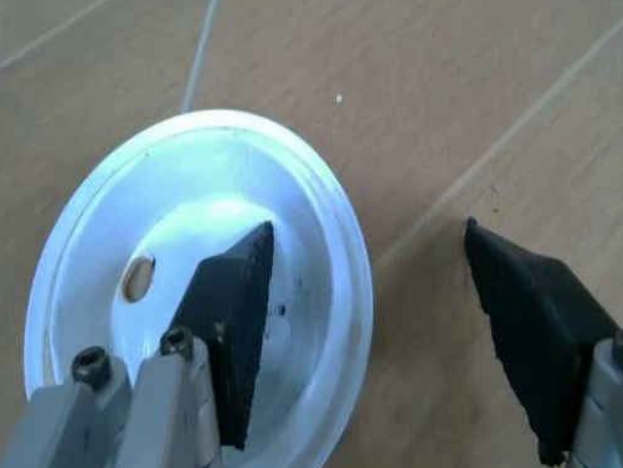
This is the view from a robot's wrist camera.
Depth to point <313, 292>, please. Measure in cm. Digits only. 13.4
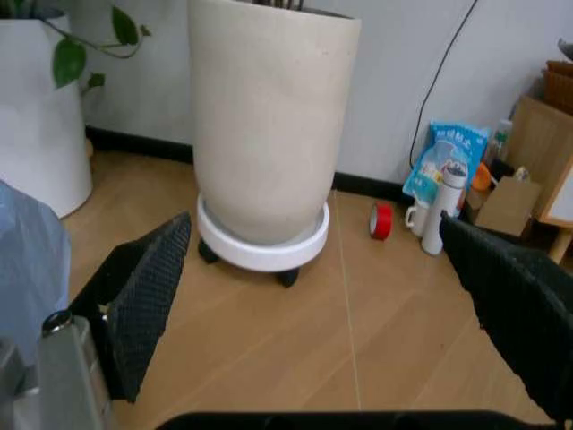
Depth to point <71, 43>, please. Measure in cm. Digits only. 65.3
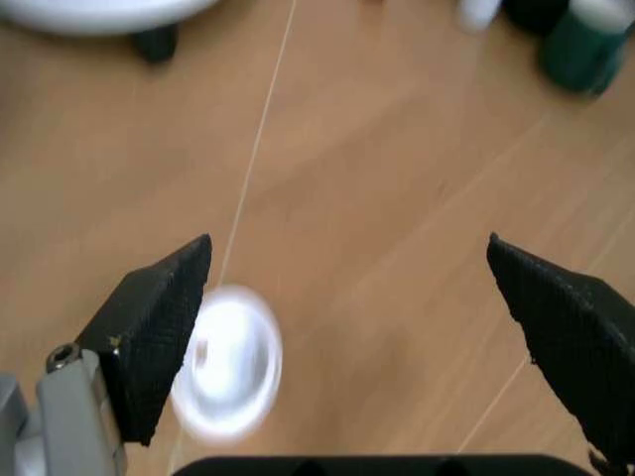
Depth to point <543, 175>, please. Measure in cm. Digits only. 42.9
